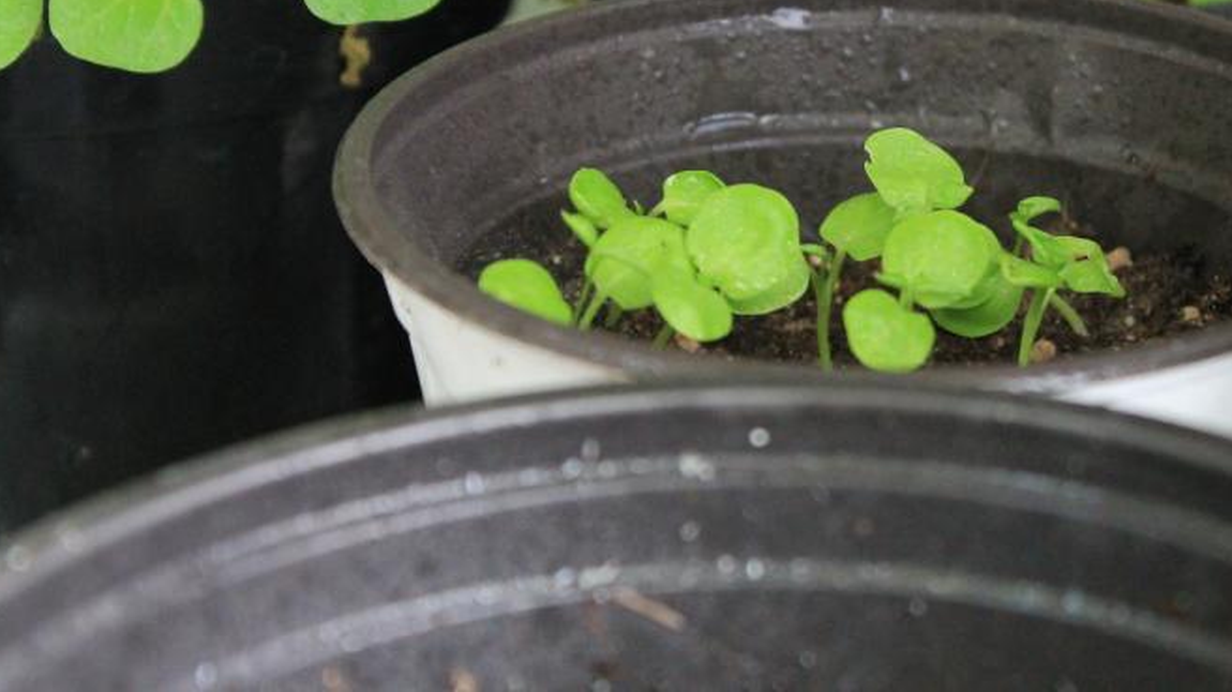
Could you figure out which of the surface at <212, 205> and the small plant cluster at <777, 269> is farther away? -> The surface at <212, 205>.
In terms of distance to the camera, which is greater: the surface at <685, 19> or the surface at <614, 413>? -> The surface at <685, 19>.
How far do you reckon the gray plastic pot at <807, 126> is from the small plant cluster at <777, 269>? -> ~0.055 m.
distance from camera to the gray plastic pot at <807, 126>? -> ~0.436 m.
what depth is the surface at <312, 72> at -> ~0.462 m.
